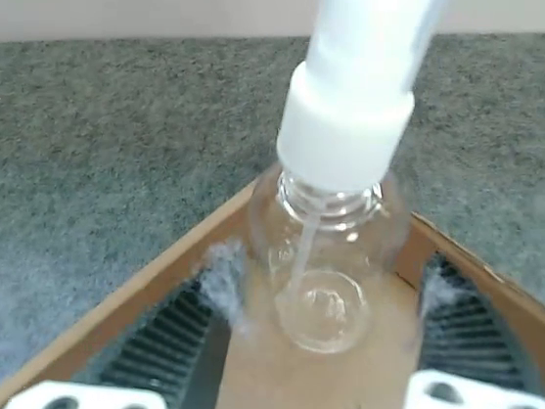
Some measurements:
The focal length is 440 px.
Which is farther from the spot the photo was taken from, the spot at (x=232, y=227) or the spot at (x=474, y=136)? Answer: the spot at (x=474, y=136)
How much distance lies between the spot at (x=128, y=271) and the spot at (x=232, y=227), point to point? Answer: ~0.065 metres
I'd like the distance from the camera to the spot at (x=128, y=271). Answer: ~0.206 metres
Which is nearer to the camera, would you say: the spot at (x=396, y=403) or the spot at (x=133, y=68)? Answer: the spot at (x=396, y=403)
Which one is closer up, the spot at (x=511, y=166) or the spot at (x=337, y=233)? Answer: the spot at (x=337, y=233)
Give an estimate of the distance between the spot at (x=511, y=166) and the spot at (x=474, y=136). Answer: ~0.023 metres
